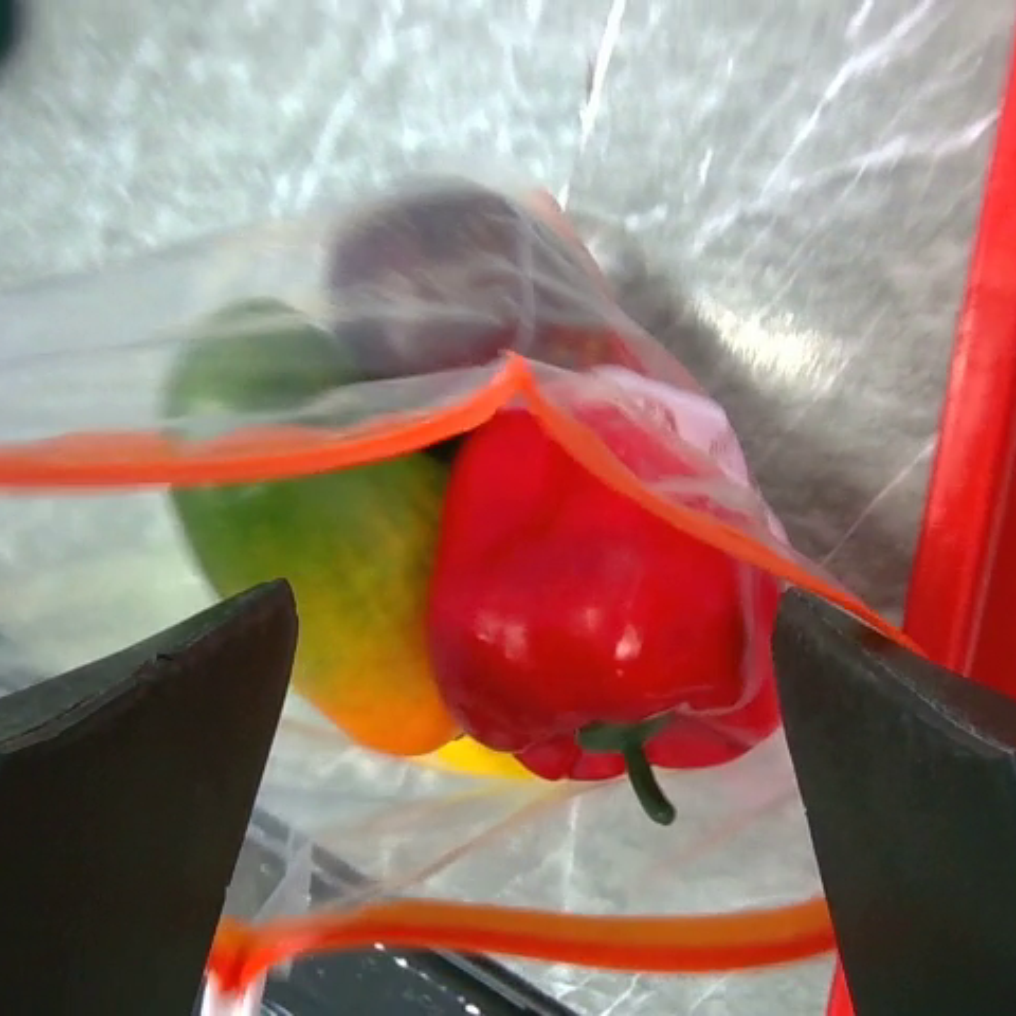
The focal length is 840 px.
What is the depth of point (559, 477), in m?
0.170
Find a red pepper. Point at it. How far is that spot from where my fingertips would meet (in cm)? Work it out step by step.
Where the fingertips would meet: at (526, 607), depth ≈ 14.9 cm
Red pepper: at (597, 644), depth ≈ 15.4 cm
Forward = object depth − fingertip depth = 15.4 − 14.9 = 0.5 cm
Right of the fingertips ≈ 1.3 cm
Down from the fingertips ≈ 0.8 cm
Distance = √(forward² + right² + down²) = √(0.5² + 1.3² + 0.8²) = 1.6 cm
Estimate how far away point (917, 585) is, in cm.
20.7
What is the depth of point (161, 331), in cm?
42.7
